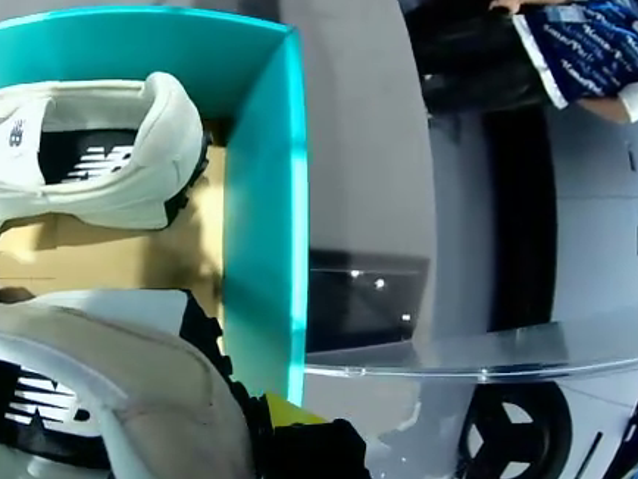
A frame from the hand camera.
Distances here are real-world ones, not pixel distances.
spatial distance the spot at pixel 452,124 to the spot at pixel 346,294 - 1744 mm
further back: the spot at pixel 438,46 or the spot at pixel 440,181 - The spot at pixel 440,181
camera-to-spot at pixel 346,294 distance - 325 mm
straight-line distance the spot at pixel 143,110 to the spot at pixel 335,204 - 207 mm
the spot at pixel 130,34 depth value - 120 mm
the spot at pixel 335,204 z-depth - 322 mm
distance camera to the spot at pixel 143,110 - 163 mm
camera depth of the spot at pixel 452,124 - 1676 mm
